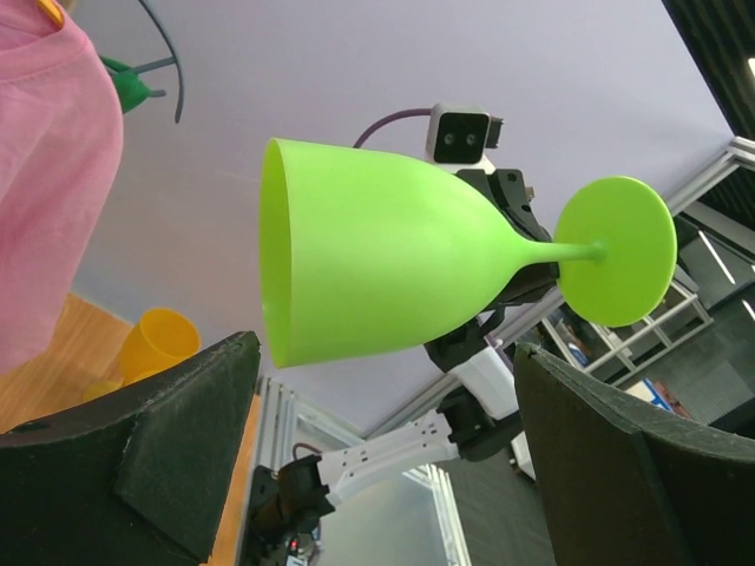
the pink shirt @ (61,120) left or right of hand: Left.
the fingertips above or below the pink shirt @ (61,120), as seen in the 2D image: Below.
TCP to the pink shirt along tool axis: 8.1 inches.
